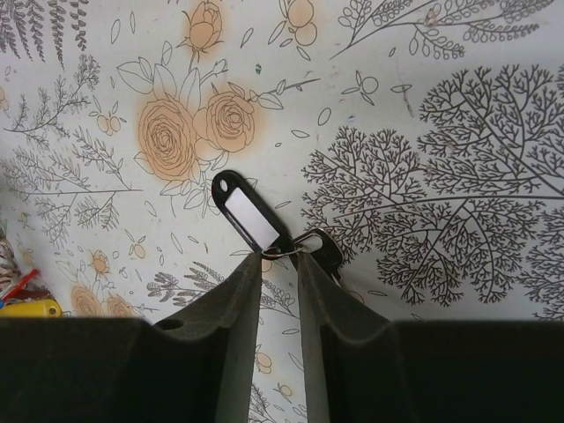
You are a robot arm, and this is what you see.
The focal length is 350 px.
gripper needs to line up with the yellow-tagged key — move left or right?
left
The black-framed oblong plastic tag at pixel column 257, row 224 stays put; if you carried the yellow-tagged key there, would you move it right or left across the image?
right
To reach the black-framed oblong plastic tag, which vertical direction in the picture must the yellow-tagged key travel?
up
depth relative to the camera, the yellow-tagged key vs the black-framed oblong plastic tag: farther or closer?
farther
